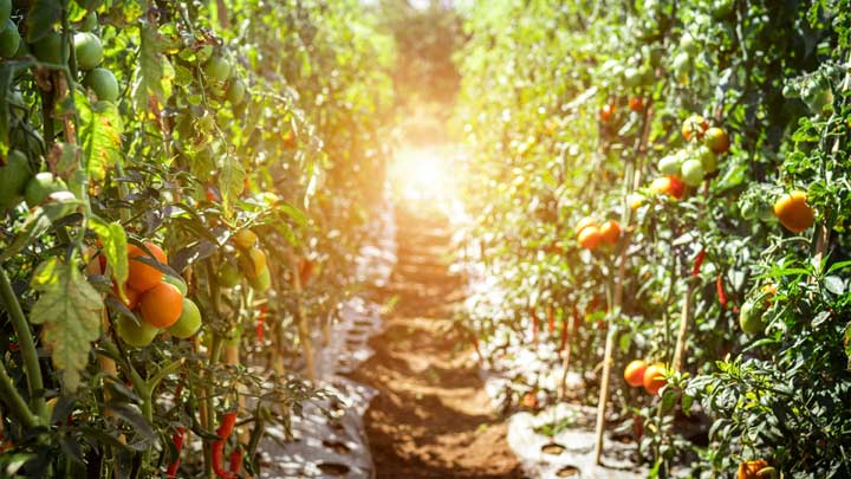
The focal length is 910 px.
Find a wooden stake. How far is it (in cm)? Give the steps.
Pixel: (619, 286)
Edge pixels: (595, 460), (648, 105)
Size in the image = sqrt((648 - 595)^2 + (460 - 105)^2) = 359 px
True size ≈ 120.0 cm
Distance from the camera = focal length * true size / size in the image = 910 * 120.0 / 359 = 304.2 cm
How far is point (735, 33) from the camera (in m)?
2.689
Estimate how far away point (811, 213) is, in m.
2.208
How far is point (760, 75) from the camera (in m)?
2.672
